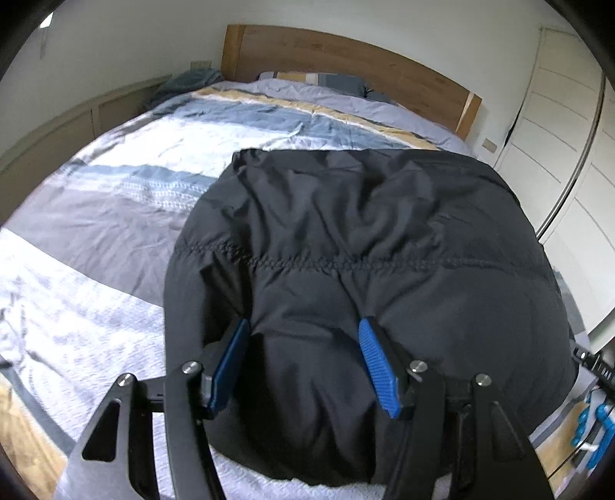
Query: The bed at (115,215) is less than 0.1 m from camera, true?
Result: Nope
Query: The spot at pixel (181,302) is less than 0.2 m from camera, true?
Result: Yep
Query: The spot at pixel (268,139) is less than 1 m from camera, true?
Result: Yep
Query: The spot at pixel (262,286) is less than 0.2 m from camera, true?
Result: Yep
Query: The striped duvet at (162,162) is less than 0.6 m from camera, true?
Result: Yep
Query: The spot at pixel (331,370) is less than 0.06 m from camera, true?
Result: Nope
